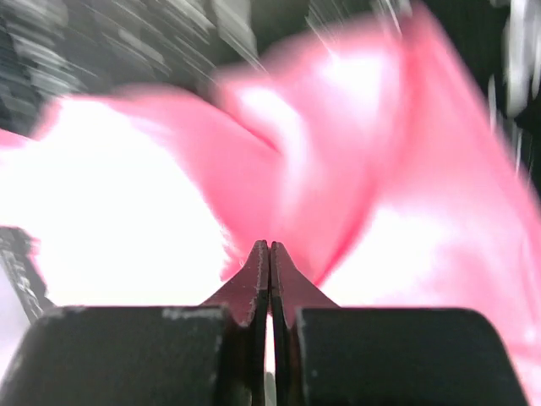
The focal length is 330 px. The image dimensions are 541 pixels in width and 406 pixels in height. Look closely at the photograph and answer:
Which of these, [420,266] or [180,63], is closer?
[420,266]

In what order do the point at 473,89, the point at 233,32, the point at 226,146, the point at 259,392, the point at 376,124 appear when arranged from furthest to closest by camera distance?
1. the point at 226,146
2. the point at 233,32
3. the point at 376,124
4. the point at 473,89
5. the point at 259,392

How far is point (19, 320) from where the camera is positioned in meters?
0.773

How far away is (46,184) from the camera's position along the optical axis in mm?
368

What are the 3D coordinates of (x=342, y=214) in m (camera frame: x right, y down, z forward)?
(0.040, 0.004, 0.191)

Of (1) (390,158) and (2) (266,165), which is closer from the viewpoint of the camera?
(1) (390,158)

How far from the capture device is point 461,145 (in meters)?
0.150

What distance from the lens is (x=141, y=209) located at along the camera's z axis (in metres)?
0.291

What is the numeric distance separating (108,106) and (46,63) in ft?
0.393

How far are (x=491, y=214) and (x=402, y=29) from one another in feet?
0.311

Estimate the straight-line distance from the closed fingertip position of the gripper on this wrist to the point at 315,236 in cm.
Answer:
6.3

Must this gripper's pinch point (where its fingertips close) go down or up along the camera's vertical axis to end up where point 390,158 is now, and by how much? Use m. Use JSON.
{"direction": "up", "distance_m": 0.044}

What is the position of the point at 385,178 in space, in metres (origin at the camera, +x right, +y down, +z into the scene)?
(0.058, -0.014, 0.172)

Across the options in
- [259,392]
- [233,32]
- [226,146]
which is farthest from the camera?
[226,146]

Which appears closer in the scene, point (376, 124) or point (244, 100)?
point (376, 124)

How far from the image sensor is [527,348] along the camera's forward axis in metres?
0.165

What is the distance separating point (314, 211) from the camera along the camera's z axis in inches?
7.91

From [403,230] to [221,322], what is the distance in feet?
0.528

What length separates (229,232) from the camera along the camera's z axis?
0.792ft

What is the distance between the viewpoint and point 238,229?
23.8 centimetres

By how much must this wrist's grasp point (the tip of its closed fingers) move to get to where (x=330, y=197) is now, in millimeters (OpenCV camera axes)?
(34, -25, 43)

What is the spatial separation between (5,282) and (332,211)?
0.859m

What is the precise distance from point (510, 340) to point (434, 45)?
14.9cm

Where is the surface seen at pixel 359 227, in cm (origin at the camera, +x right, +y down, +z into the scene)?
(4.9, 1.2, 19.0)

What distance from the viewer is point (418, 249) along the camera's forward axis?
177mm

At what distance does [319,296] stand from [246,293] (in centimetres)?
1.9

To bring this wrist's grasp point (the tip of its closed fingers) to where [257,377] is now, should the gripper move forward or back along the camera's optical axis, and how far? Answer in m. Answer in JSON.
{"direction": "back", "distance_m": 0.085}
